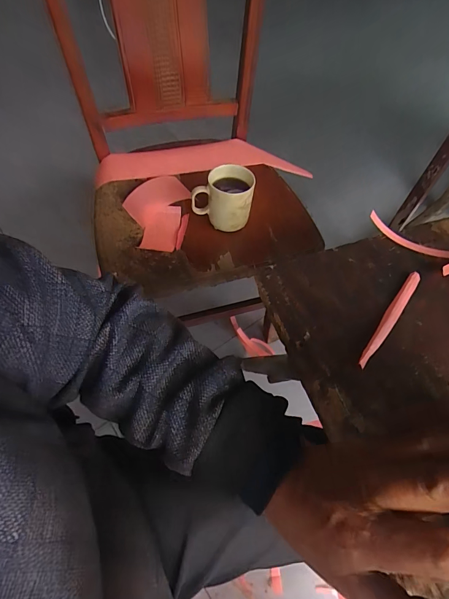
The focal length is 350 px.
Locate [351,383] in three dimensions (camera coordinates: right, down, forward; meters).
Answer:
(0.131, 0.087, 0.355)

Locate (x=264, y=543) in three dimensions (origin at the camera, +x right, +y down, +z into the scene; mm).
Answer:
(43, 266, 376)

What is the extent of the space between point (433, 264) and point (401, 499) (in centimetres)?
34.5

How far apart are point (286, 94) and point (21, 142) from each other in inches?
34.05

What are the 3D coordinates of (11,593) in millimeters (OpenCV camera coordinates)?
(-106, 147, 172)

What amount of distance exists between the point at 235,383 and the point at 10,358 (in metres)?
0.17

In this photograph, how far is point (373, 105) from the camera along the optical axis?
1.06 metres

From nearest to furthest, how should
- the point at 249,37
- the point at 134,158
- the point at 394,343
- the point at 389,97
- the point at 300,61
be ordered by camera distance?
the point at 394,343
the point at 249,37
the point at 300,61
the point at 134,158
the point at 389,97

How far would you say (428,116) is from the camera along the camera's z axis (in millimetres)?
1183

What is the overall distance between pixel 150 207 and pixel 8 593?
0.64m

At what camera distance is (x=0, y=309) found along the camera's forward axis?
22.0 centimetres

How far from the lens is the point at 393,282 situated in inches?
16.62

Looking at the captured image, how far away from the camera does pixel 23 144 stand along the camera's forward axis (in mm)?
1129

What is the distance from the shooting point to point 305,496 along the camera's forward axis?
228 mm

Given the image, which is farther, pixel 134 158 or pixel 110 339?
pixel 134 158

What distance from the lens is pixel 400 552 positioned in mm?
173

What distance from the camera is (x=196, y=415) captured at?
0.27 metres

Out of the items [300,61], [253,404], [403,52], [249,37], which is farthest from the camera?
[403,52]

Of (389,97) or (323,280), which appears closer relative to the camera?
(323,280)

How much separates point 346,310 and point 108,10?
709mm

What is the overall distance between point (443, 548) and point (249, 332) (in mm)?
930

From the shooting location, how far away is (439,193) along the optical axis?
123.0cm

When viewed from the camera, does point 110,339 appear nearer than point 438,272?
Yes
